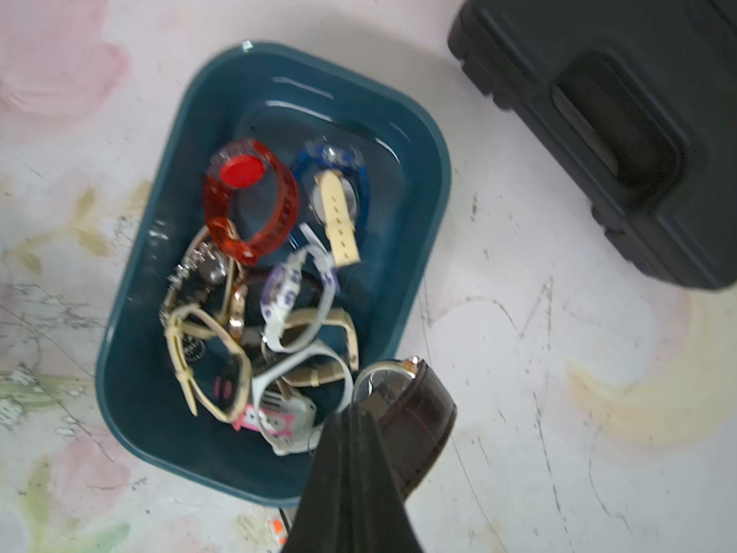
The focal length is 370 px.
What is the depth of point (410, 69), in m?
0.28
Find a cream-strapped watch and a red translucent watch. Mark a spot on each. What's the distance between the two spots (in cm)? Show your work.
Cream-strapped watch: pixel (191, 309), depth ≈ 23.7 cm
Red translucent watch: pixel (245, 159), depth ≈ 24.6 cm
Offset in the image plane ≈ 9.7 cm
Depth offset = 24.6 - 23.7 = 0.9 cm
Straight-line distance = √(offset in the image plane² + depth offset²) = √(9.7² + 0.9²) = 9.7 cm
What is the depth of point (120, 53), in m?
0.28
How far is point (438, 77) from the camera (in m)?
0.28
